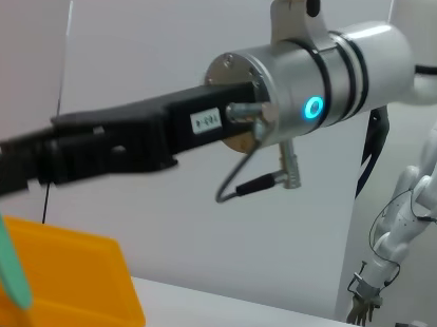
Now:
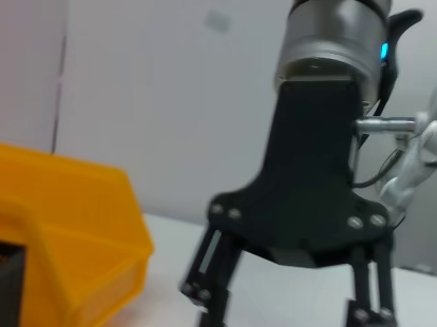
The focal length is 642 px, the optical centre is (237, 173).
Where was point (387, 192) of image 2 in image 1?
[381, 247]
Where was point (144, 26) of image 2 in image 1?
[137, 90]
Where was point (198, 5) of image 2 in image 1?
[192, 69]
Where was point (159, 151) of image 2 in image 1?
[152, 213]
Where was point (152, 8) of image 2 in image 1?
[146, 72]
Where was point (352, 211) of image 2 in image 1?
moved
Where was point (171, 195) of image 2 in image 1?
[163, 258]
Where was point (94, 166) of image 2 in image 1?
[85, 236]
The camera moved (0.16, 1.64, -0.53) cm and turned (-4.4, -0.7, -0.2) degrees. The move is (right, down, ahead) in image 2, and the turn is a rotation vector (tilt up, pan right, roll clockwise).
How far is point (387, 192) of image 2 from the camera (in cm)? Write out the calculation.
Same point in image 1: (381, 247)
Lens distortion: small
With the camera's turn undone = (381, 247) rotated by (4.4, 0.7, 0.2) degrees = (388, 198)
Shift in y = 198 - 192 = 6 px, too small to triangulate
Depth by eye: about 195.0 cm
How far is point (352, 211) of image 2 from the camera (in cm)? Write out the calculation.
Same point in image 1: it moved, so can't triangulate
Depth by eye: about 34.7 cm
